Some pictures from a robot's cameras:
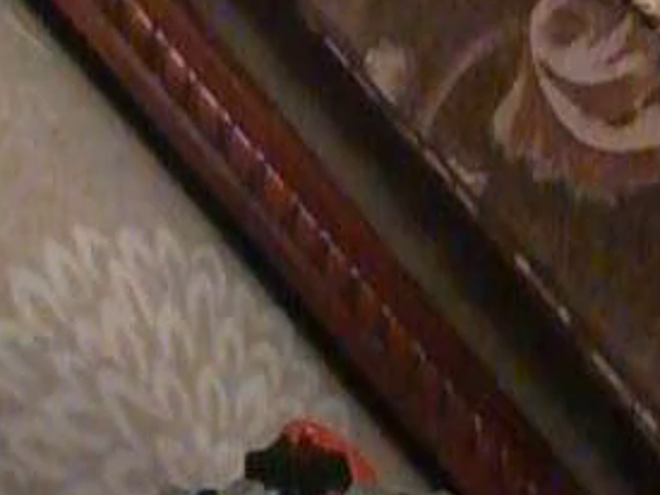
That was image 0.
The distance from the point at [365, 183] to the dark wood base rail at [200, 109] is 15.8 cm.
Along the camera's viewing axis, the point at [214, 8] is 67.1 cm out.
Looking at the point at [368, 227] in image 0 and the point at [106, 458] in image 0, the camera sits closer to the point at [106, 458] in image 0.
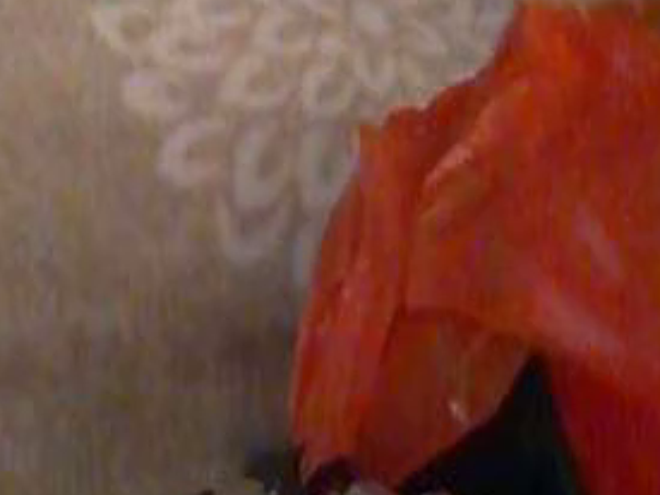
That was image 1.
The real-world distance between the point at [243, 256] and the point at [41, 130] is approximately 13.5 cm.
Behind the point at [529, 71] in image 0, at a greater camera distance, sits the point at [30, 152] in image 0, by 12.8 cm.
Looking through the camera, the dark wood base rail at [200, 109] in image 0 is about 69.9 cm away.
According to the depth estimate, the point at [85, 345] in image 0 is 64.0 cm from the camera.
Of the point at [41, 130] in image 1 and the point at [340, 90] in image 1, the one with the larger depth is the point at [340, 90] in image 1.
